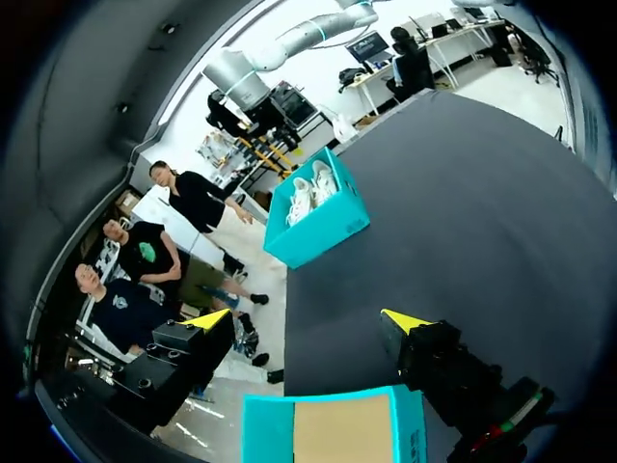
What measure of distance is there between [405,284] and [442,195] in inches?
9.60

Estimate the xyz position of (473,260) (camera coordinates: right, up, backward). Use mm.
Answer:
(318, -47, -289)

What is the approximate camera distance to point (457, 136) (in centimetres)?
45.9

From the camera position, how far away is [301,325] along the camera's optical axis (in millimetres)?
509

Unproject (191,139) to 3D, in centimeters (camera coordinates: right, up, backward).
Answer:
(-206.4, 173.3, -292.0)

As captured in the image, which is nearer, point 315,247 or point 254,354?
point 315,247

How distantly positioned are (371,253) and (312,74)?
3062 millimetres

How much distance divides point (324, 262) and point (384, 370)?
0.355 m

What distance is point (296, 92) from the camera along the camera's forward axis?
7.053ft

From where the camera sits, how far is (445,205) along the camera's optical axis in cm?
39.7

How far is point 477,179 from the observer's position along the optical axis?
352 mm

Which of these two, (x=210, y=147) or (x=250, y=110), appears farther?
(x=210, y=147)

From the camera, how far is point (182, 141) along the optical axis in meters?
2.913

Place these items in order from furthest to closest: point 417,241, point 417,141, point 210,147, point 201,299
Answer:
point 210,147 → point 201,299 → point 417,141 → point 417,241

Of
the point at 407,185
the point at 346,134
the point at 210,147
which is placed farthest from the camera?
the point at 210,147

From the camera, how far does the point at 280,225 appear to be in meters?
0.744

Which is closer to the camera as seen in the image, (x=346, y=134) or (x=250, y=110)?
(x=250, y=110)

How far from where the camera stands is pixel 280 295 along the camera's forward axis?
196.4cm

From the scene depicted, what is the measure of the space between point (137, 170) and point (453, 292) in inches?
161.30

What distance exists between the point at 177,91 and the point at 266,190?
2.392 metres

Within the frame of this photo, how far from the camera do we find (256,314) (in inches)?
80.55

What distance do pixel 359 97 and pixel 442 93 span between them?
2.445 m

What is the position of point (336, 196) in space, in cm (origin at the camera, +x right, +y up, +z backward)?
(7.3, 9.7, -48.5)
